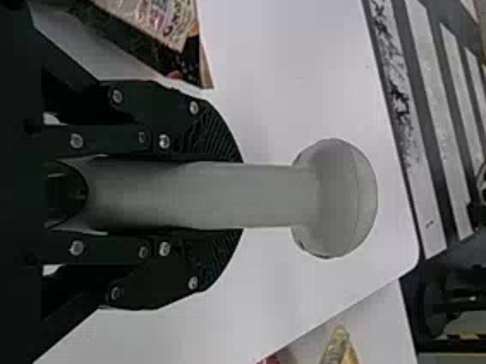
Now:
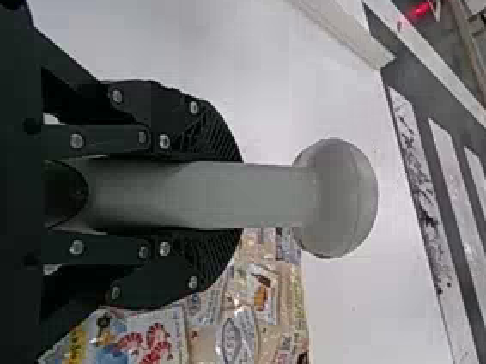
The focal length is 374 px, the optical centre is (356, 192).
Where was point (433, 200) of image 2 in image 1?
[404, 74]
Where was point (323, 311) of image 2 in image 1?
[240, 53]
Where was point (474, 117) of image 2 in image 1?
out of view
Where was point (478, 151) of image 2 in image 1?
[455, 31]
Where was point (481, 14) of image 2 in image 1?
out of view
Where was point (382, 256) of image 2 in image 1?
[318, 32]
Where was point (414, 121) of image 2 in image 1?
out of view
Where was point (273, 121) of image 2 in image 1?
out of view
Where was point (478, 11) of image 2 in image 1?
out of view
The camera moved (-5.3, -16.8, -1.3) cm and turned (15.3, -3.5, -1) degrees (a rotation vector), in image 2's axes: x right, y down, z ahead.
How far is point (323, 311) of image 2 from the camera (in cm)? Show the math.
Same point in image 1: (240, 53)
Lens distortion: small
With the camera's turn undone = (240, 53) rotated by (-15.3, 3.5, 1) degrees = (272, 158)
Disparity in y = 158 - 311 = -153 px
Pixels from centre = 158 - 192 = -34 px
Depth = (focal length * move down - pixels from centre * move ahead) / disparity = (374 * (-16.8) - (-34) * (-1.3)) / (-153) = (-6283.2 - 44.2) / (-153) = -6327.4 / (-153) = 41.4 cm
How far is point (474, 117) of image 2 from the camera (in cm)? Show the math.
Same point in image 1: out of view, so can't triangulate
Depth by eye ~ 544.3 cm
